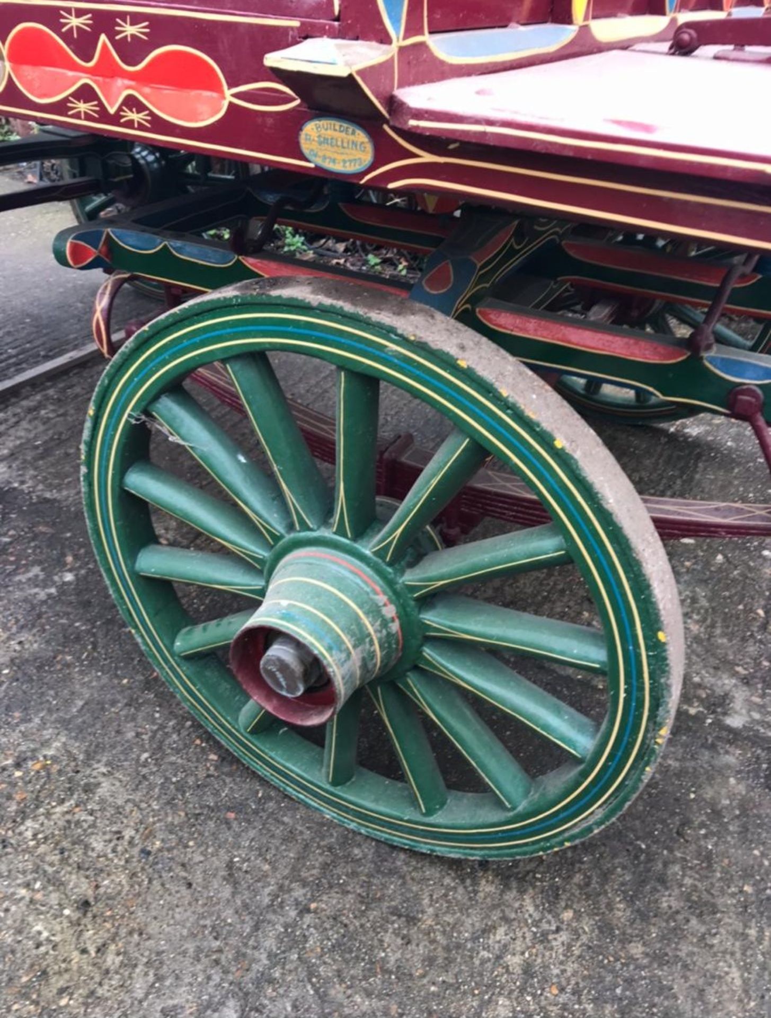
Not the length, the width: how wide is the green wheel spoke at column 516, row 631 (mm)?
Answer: The real width of the green wheel spoke at column 516, row 631 is roughly 46 mm.
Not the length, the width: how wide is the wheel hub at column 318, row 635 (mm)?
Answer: The real width of the wheel hub at column 318, row 635 is roughly 217 mm.
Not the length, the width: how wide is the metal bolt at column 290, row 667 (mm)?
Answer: The real width of the metal bolt at column 290, row 667 is roughly 65 mm.
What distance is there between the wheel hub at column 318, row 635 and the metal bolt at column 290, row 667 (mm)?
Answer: The vector from the wheel hub at column 318, row 635 to the metal bolt at column 290, row 667 has a length of 54 mm.
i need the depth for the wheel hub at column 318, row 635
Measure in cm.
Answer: In camera coordinates, the wheel hub at column 318, row 635 has a depth of 150.2 cm.
